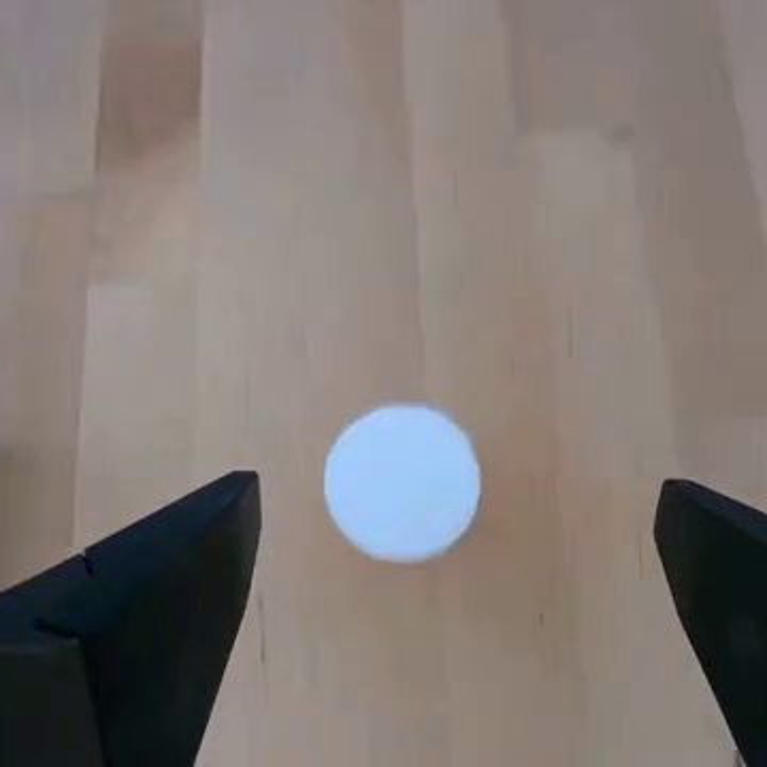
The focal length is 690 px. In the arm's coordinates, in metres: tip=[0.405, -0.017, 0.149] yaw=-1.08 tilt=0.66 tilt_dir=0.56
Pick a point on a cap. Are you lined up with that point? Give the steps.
Cap: at (403, 480)
Spot straight below the gripper: (450, 567)
Gap right in the image ≈ -0.013 m
Gap up in the image ≈ 0.020 m
Image right, in the arm's axes = (cos(yaw), sin(yaw)) = (cos(-1.08), sin(-1.08)) = (0.471, -0.882)
Image up, in the arm's axes = (-sin(yaw), cos(yaw)) = (0.882, 0.471)
Move = gap right · image right + gap up · image up = -0.013 · (0.471, -0.882) + 0.020 · (0.882, 0.471) = (0.012, 0.021) m
New position = tip + move = (0.405, -0.017) + (0.012, 0.021) = (0.417, 0.004) m
Length of the move = √(0.012² + 0.021²) = 0.024 m
Lined up (within 0.02 m)? 0.024 ≥ 0.02, so no
